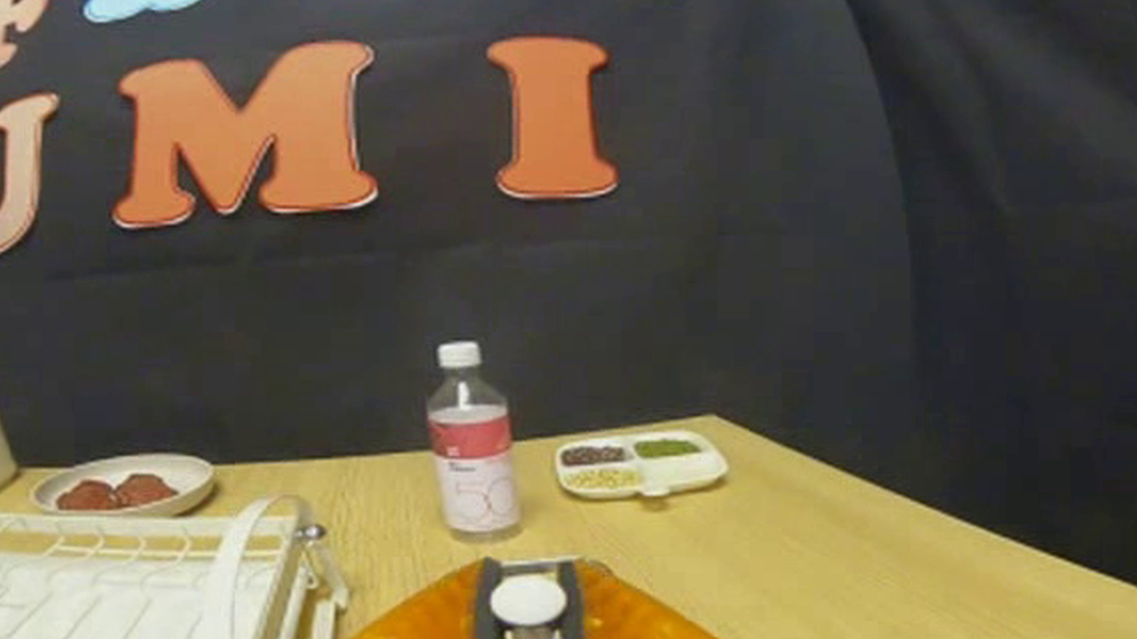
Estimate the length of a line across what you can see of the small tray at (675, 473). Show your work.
True size ≈ 16.2 cm
Opposite edges: (554, 473), (722, 455)
Apparent size = √((722 - 554)² + (473 - 455)²) = 169 px
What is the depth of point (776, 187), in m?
0.826
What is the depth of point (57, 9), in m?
0.683
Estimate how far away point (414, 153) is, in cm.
77.4
